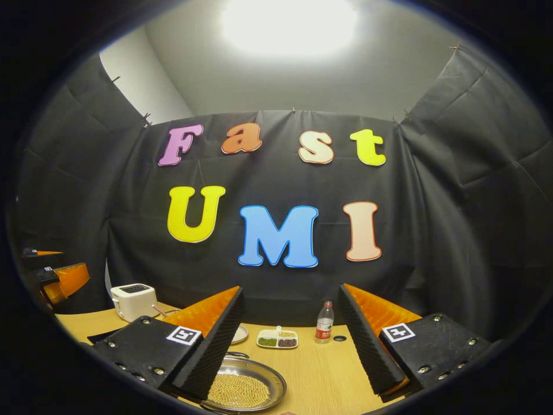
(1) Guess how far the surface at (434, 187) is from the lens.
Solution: 0.654 metres or so.
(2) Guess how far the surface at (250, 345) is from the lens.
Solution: 0.510 metres or so.
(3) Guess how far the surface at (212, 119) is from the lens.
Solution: 1.038 metres or so.
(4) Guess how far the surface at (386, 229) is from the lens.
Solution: 0.756 metres or so.
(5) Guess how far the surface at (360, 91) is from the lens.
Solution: 1.794 metres or so.
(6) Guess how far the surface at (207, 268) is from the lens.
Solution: 0.795 metres or so.
